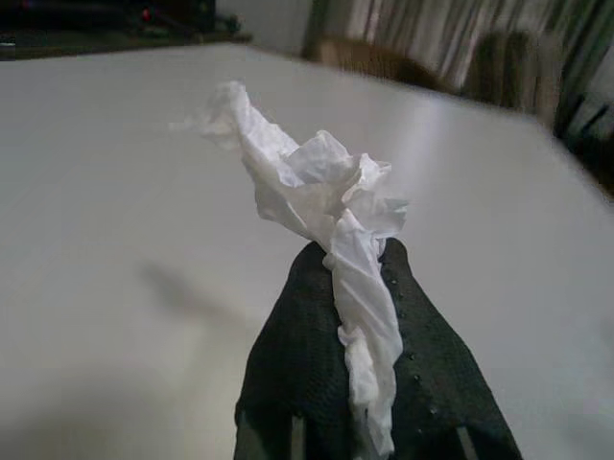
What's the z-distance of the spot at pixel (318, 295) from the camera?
Around 6.6 cm.
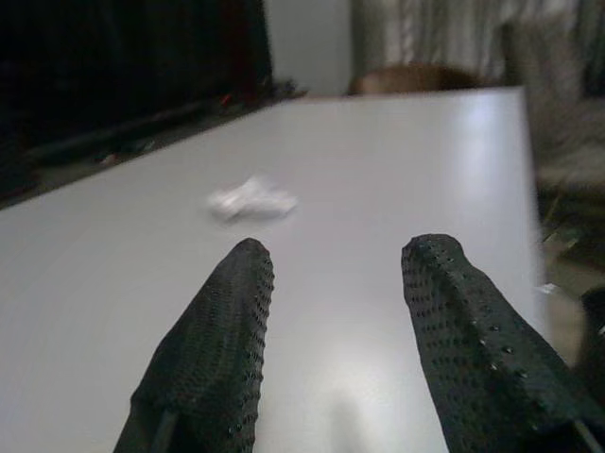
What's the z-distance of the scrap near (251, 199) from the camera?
Around 42.5 cm.
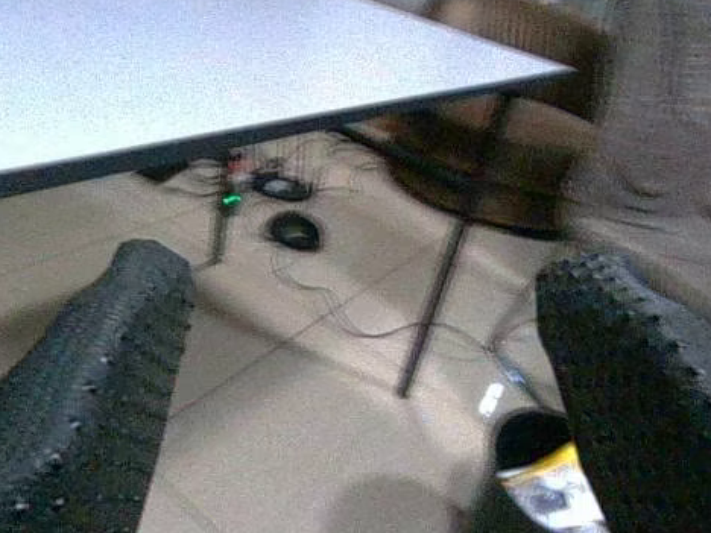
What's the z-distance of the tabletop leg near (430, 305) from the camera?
Around 114.1 cm.
